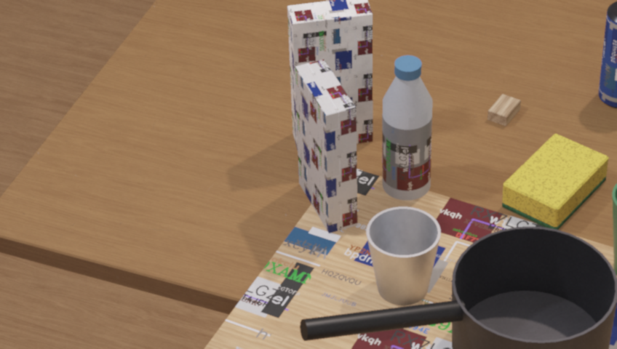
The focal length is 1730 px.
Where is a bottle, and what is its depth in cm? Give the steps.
Position in the image: (407, 132)
Edges: (383, 127), (431, 127)
Span in the image = 431 - 383 = 48 px
Actual span ≈ 5.5 cm
Distance = focal length × actual span / span in the image = 1730 × 5.5 / 48 = 198.2 cm
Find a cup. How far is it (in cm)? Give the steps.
Position in the image: (403, 253)
Edges: (387, 301), (409, 207)
Span in the image = √((409 - 387)² + (301 - 207)²) = 97 px
Actual span ≈ 10.5 cm
Distance = focal length × actual span / span in the image = 1730 × 10.5 / 97 = 187.3 cm
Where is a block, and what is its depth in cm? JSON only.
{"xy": [503, 110], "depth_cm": 211.2}
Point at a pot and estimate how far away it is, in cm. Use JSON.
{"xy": [508, 297], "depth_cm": 188.5}
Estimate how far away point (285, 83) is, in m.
2.19
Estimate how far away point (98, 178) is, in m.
2.06
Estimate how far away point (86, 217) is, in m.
2.01
